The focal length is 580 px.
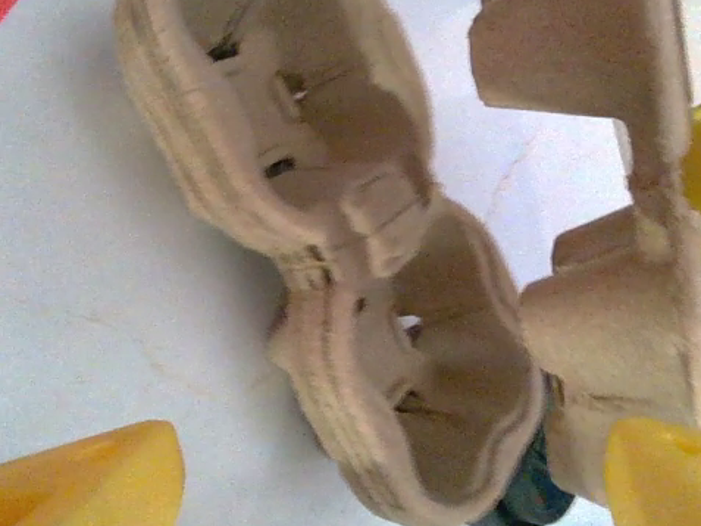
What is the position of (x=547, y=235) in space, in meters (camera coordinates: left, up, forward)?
(-0.144, 0.020, 0.414)

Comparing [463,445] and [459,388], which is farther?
[459,388]

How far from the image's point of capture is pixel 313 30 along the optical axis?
215 millimetres

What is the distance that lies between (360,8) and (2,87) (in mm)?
121

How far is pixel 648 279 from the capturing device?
0.400ft

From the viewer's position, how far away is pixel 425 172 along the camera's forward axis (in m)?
0.21

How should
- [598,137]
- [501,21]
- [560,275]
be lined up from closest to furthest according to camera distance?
1. [501,21]
2. [560,275]
3. [598,137]

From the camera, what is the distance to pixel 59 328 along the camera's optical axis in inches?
7.01

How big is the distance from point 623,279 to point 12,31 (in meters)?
0.19

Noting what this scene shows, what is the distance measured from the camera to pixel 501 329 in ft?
0.79

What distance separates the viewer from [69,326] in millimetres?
180

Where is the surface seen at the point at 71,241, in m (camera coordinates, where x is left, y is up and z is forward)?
(0.087, 0.007, 0.184)

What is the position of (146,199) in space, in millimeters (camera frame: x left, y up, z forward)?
(71, 22, 204)

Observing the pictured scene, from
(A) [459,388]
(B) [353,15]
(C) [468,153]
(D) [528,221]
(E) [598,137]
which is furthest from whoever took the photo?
(E) [598,137]

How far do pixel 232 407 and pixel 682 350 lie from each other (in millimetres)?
152

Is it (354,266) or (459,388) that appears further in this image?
(459,388)

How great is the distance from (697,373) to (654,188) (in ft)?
0.13

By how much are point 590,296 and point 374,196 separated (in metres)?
0.08

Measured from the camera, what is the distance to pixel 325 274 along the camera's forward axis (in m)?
0.18

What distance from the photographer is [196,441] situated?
0.20m

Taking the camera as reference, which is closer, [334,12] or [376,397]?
[376,397]

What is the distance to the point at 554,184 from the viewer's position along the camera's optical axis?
441mm

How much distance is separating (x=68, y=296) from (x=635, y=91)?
165mm
